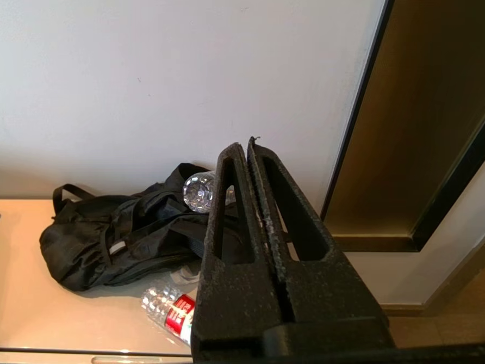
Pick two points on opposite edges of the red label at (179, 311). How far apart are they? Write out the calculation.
True size ≈ 7.0 cm
Endpoints: (170, 331), (187, 296)
Apparent size = √((187 − 170)² + (331 − 296)²) = 39 px
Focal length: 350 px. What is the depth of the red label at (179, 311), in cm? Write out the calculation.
Distance from the camera = focal length × true size / apparent size = 350 × 7.0 / 39 = 62.8 cm
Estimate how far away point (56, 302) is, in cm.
71.6
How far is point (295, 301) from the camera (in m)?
0.075
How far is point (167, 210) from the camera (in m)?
0.728
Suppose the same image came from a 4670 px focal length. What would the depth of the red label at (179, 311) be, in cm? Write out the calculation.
Distance from the camera = focal length × true size / apparent size = 4670 × 7.0 / 39 = 838.2 cm
